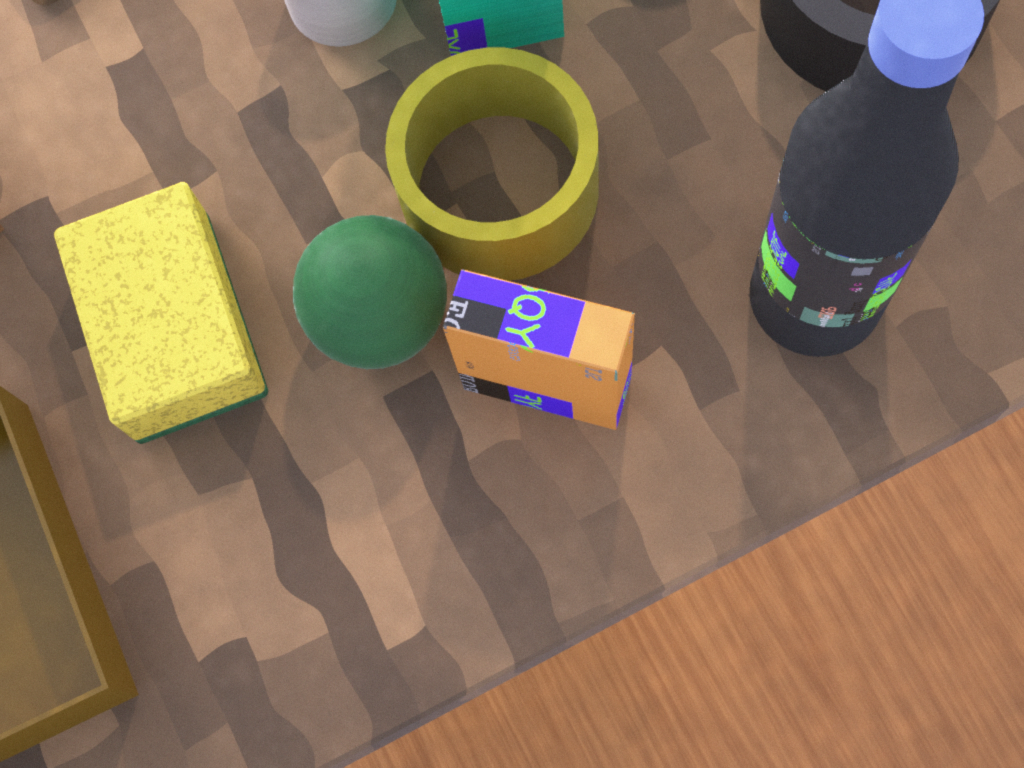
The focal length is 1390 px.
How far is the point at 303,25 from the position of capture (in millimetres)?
668

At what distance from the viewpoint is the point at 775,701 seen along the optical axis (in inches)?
57.84

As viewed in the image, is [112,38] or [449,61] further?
[112,38]

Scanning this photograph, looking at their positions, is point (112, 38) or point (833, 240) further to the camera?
point (112, 38)

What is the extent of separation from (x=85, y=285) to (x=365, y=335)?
0.133m

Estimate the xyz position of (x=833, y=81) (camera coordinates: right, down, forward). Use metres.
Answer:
(0.149, -0.140, 0.642)

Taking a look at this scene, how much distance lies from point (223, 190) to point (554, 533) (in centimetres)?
22.8

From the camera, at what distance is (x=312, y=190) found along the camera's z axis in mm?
656

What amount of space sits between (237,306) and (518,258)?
0.429ft

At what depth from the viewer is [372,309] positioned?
57.1 centimetres

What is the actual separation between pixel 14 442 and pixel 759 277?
1.064ft

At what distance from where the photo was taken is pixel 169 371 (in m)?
0.594

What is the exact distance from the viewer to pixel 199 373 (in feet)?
1.946

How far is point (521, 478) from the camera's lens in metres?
0.609

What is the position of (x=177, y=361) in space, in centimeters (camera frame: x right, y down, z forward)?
(-14.4, -1.0, 59.6)

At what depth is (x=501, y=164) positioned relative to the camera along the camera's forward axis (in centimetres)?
65.3

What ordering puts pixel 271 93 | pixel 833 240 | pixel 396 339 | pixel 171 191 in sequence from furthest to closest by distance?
pixel 271 93 → pixel 171 191 → pixel 396 339 → pixel 833 240
